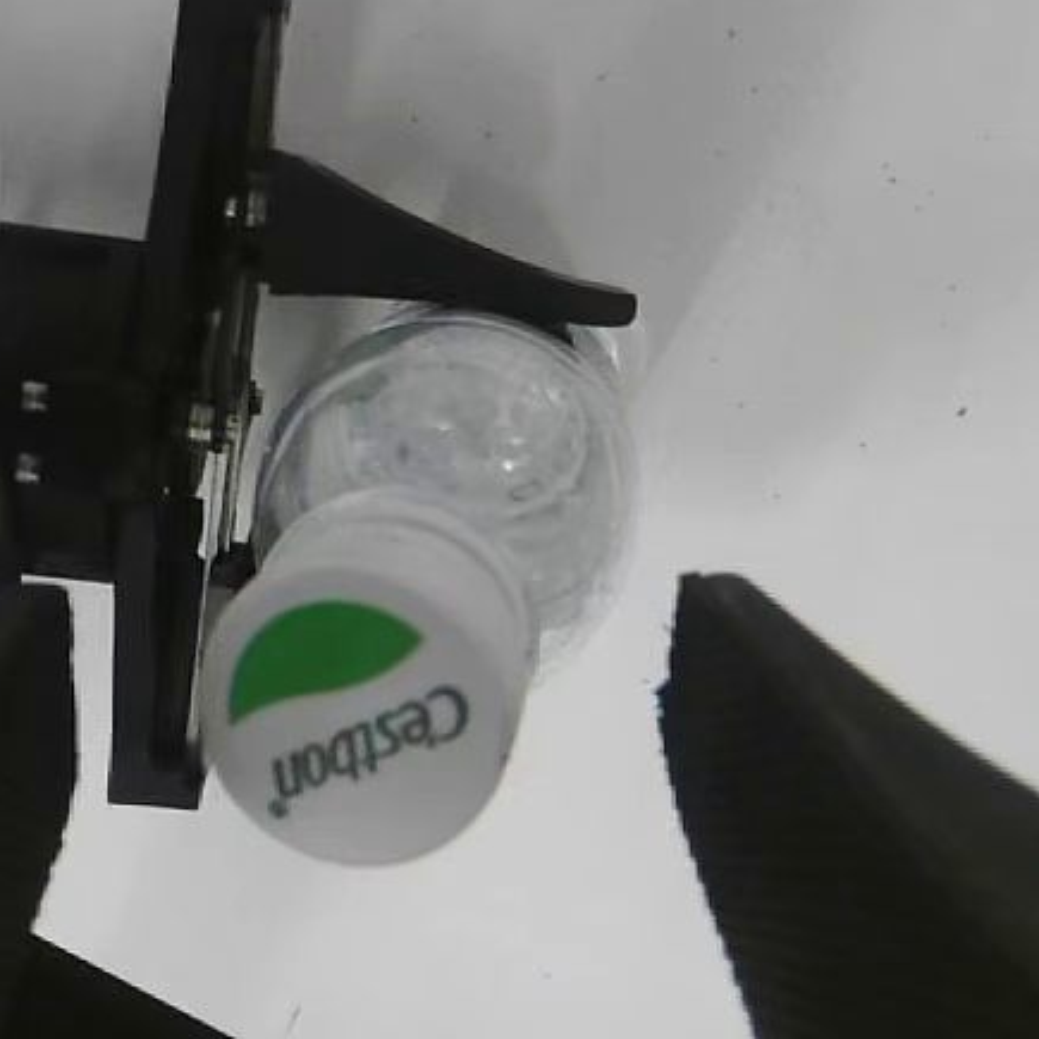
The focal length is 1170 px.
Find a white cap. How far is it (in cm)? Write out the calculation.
Pixel: (371, 658)
Opposite edges: (316, 856), (411, 503)
Apparent span = √((411 − 316)² + (856 − 503)²) = 366 px
Physical span ≈ 3.4 cm
Distance from the camera = focal length × physical span / apparent span = 1170 × 3.4 / 366 = 10.9 cm
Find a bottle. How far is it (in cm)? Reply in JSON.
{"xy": [392, 526], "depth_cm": 11.2}
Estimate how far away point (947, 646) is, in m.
0.268
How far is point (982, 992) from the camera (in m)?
0.064
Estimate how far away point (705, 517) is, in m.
0.271
